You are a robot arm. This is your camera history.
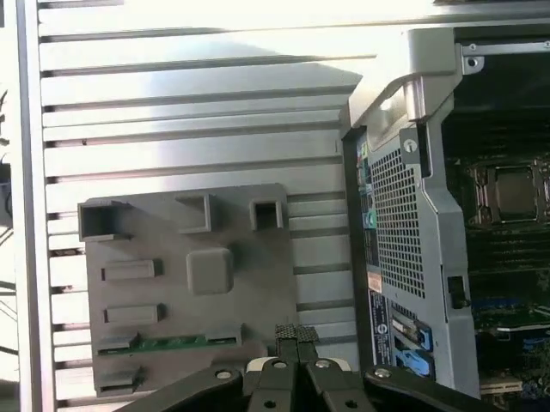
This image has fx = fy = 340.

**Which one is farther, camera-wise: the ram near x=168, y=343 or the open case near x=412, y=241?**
ram

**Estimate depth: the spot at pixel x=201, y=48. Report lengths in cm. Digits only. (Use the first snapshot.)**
37.9

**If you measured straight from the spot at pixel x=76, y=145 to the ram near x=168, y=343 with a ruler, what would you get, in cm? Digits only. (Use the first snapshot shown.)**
23.8

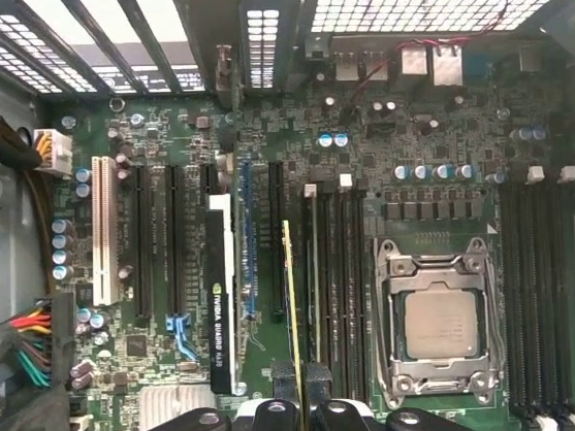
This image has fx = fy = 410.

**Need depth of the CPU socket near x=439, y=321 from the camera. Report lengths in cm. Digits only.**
24.6

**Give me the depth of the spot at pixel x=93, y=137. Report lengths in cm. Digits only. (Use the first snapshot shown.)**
37.2

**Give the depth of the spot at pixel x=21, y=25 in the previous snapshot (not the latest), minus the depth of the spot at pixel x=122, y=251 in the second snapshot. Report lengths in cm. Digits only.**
13.5

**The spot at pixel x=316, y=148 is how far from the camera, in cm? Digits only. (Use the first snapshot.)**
37.9

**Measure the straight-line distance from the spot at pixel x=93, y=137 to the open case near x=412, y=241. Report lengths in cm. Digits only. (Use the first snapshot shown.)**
34.0

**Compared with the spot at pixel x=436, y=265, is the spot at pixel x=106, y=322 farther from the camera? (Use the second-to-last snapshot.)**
Yes.

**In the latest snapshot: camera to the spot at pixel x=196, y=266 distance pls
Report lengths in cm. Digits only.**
24.3

